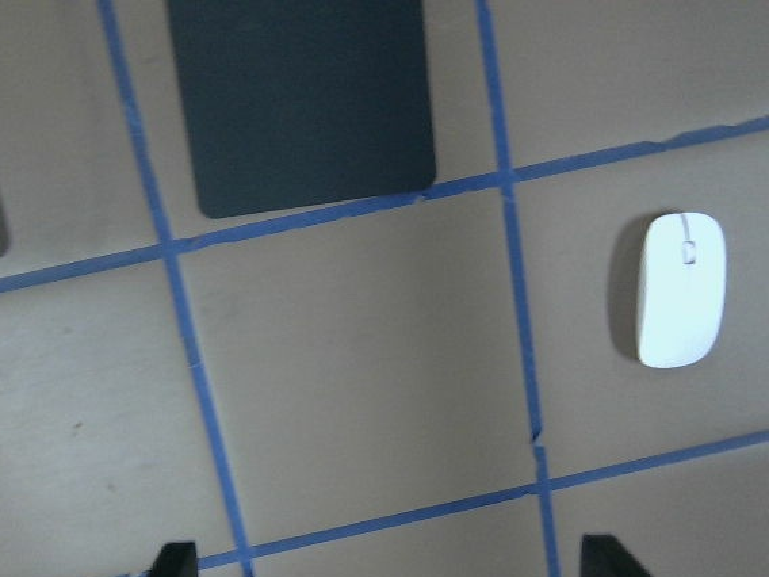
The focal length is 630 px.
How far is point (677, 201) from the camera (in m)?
0.449
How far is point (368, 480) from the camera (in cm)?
48.0
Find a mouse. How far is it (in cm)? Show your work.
Location: (683, 264)
Edges: (677, 366), (685, 213)
Size in pixels = √((685 - 677)² + (366 - 213)²) = 153 px
Actual size ≈ 11.2 cm
Depth = focal length × actual size / size in pixels = 630 × 11.2 / 153 = 46.1 cm
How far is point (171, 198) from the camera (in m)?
0.424
